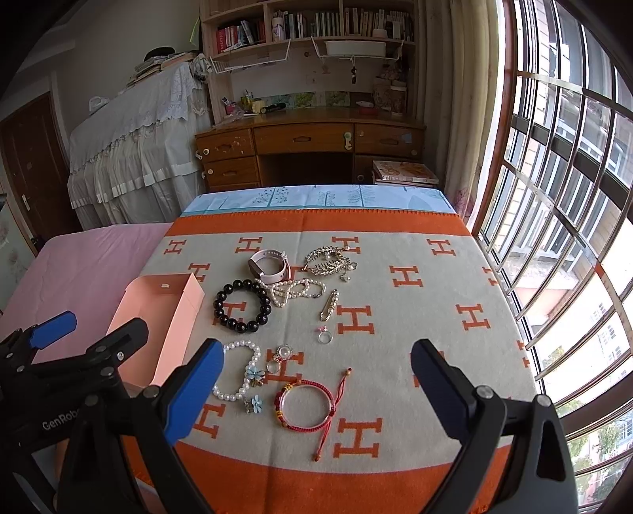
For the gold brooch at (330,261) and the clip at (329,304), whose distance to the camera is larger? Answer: It would be the gold brooch.
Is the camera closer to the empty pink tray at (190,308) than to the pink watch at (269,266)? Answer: yep
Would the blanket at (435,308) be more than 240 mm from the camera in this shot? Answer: yep
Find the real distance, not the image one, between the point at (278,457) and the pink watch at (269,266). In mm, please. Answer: Looks like 279 mm.
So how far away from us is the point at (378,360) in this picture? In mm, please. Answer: The depth is 263 mm.
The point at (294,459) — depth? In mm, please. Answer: 189 mm, roughly.
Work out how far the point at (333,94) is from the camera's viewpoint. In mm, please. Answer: 1252 mm from the camera.
